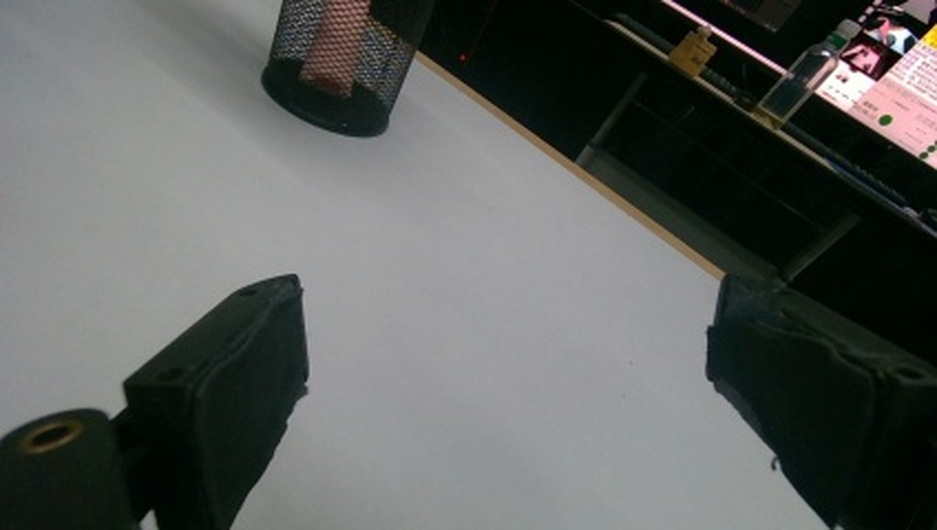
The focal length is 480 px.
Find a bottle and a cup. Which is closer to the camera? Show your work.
Bottle: pixel (801, 76), depth ≈ 109.2 cm
Cup: pixel (332, 67), depth ≈ 27.0 cm
Compare the depths: 27.0 < 109.2
Closer: cup
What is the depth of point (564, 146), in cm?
172.2
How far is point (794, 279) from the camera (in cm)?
150.1
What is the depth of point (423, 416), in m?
0.17
